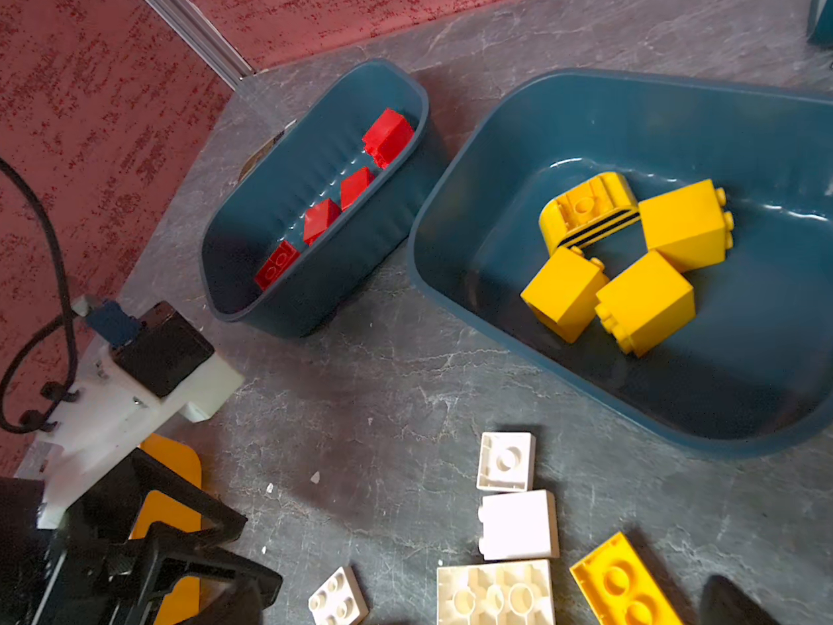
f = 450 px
> In the camera's image, would moving the white lego at pixel (498, 597) straight to the left head it toward the yellow brick at pixel (644, 310)?
No.
> If the goal is to get the yellow brick at pixel (644, 310) nearer the photo's vertical midline, should I tap its right or left side?
Right.
> Using top-left origin pixel coordinates, which of the white lego at pixel (498, 597) or the yellow brick at pixel (644, 310) has the minimum vertical coordinate?
The yellow brick.
